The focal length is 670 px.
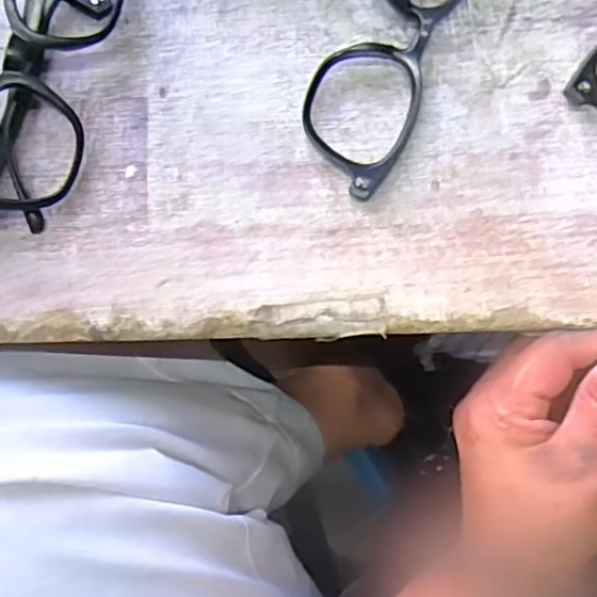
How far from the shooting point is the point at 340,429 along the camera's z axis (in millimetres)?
502

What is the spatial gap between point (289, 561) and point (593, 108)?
0.272 meters

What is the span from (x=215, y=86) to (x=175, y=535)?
0.200 m

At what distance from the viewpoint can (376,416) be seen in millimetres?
533

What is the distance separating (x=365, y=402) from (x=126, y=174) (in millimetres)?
300

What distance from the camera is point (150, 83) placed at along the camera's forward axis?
11.59 inches

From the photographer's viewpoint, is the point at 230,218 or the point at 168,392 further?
the point at 168,392

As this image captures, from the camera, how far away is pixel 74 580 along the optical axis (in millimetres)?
260

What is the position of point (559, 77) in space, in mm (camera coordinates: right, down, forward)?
(111, -95, 285)

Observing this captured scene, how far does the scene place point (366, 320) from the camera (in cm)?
28.2

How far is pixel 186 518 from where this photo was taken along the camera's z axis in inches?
12.05

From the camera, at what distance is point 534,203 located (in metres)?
0.283

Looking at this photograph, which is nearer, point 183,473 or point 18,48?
point 18,48

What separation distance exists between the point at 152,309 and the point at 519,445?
159 mm

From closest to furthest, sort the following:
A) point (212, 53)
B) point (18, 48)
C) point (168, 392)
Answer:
1. point (18, 48)
2. point (212, 53)
3. point (168, 392)

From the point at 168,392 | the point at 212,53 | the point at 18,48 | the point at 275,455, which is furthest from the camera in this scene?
the point at 275,455

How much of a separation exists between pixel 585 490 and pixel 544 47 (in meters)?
0.183

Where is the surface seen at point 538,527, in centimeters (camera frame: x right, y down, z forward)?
(9.1, 8.6, 26.0)

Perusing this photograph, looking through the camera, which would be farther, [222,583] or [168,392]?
[168,392]

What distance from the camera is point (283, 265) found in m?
0.284

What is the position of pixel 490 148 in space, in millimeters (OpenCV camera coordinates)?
(82, -64, 285)

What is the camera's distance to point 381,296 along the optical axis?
283 millimetres

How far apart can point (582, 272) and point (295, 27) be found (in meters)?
0.162
